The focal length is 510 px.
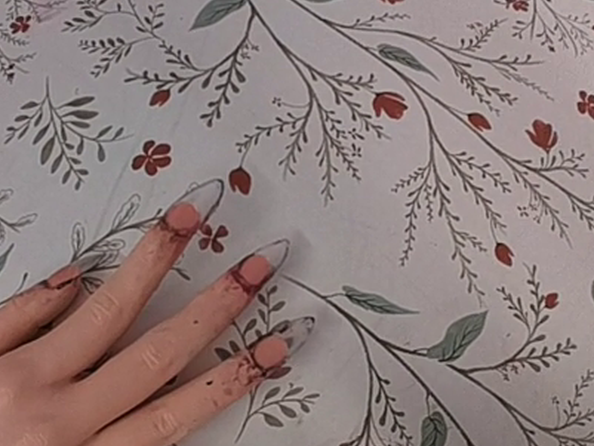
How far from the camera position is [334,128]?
21.2 centimetres

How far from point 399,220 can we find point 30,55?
0.655 feet

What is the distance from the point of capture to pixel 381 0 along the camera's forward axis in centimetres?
24.2

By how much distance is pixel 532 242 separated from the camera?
7.68 inches

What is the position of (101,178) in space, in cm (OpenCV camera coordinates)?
(-8.2, -1.9, 20.1)

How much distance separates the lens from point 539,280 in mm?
189

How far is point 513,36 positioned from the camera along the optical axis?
23.7 centimetres

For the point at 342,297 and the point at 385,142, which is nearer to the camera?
the point at 342,297

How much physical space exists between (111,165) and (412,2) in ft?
0.561

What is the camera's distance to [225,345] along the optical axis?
0.177m

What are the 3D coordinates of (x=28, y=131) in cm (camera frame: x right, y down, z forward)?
(-12.4, -4.4, 21.0)

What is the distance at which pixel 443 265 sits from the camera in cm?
19.0

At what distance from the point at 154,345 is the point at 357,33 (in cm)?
17.1

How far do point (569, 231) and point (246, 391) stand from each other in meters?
0.149

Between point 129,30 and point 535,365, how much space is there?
0.239 metres

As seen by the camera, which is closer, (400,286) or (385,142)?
(400,286)

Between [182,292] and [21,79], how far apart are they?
14.4cm

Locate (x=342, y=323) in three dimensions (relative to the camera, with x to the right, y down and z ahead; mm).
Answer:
(17, 36, 181)

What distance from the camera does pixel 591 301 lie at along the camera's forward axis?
186mm

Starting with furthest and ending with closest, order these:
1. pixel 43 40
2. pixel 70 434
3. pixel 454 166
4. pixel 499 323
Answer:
pixel 43 40
pixel 454 166
pixel 499 323
pixel 70 434

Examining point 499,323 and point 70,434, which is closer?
point 70,434

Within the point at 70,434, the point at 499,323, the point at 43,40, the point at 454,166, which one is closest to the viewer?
the point at 70,434

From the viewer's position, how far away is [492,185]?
0.204m
